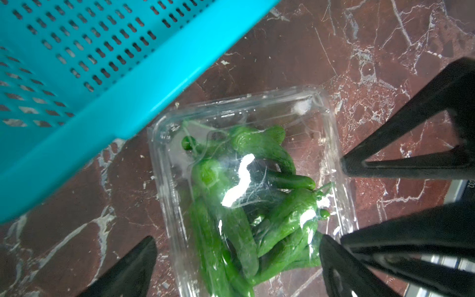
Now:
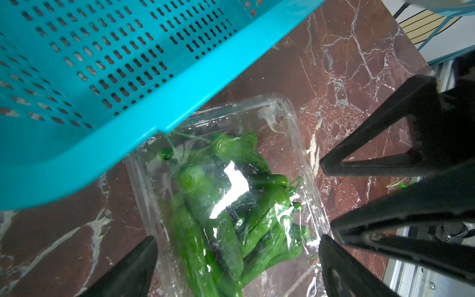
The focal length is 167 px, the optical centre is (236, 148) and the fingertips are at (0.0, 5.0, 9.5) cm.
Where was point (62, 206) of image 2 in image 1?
[68, 203]
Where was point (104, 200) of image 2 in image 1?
[106, 197]
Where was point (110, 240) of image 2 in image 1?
[115, 236]
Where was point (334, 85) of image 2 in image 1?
[359, 58]
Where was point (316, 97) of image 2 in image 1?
[336, 75]
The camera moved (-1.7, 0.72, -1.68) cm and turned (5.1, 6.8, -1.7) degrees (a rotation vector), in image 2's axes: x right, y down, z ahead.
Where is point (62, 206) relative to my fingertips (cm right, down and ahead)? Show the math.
In image 1: (68, 203)
Lens distortion: small
Corrected for the turn = (68, 203) rotated by (-5.1, -6.8, 1.7) degrees = (13, 223)
Disparity in x = 13 - 62 = -49 px
Pixels from centre = 13 - 236 = -223 px
Depth = (focal length * move right - pixels from centre * move ahead) / disparity = (167 * (-1.7) - (-223) * (-1.68)) / (-49) = (-283.9 - 374.64) / (-49) = -658.54 / (-49) = 13.4 cm
Right of the camera ~ -14.1 cm
Down from the camera ~ 4.4 cm
Offset = (right, down, depth) - fingertips = (-14.1, 4.4, 13.4) - (0.0, 5.0, 9.5) = (-14.1, -0.6, 3.9) cm
Between the fingers? no
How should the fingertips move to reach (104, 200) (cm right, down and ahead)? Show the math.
In image 1: (106, 197)
Lens distortion: small
Corrected for the turn = (106, 197) rotated by (-5.1, -6.8, 1.7) degrees = (64, 215)
Disparity in x = 64 - 104 = -40 px
Pixels from centre = 64 - 236 = -172 px
Depth = (focal length * move right - pixels from centre * move ahead) / disparity = (167 * (-1.7) - (-172) * (-1.68)) / (-40) = (-283.9 - 288.96) / (-40) = -572.86 / (-40) = 14.3 cm
Right of the camera ~ -11.4 cm
Down from the camera ~ 4.2 cm
Offset = (right, down, depth) - fingertips = (-11.4, 4.2, 14.3) - (0.0, 5.0, 9.5) = (-11.4, -0.8, 4.8) cm
Between the fingers? no
